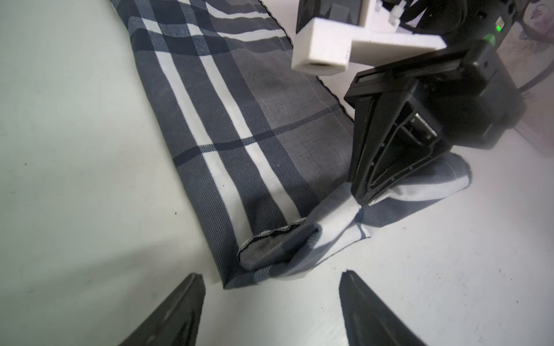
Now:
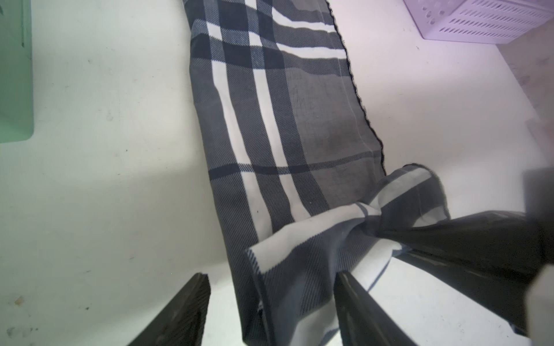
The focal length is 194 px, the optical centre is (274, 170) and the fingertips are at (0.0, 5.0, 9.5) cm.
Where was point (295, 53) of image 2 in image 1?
[237, 38]
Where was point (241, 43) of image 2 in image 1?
[181, 35]
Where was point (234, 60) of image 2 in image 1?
[178, 50]
